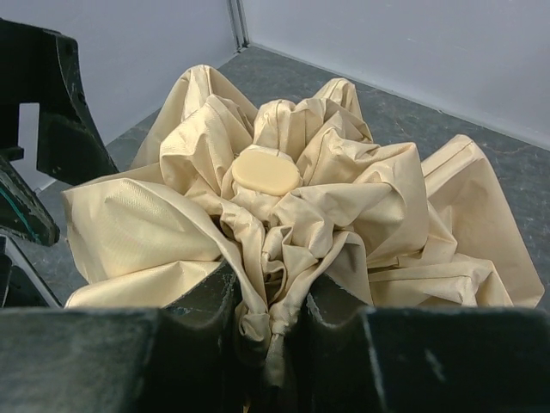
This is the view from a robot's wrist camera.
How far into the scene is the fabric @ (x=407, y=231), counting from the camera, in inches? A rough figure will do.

The camera is 5 inches from the fabric @ (x=407, y=231).

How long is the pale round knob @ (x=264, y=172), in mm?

Probably 23 millimeters.

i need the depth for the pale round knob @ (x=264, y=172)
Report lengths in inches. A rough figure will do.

That's 4 inches.

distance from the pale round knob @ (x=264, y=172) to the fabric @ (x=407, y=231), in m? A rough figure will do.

Around 0.06 meters, point to point.

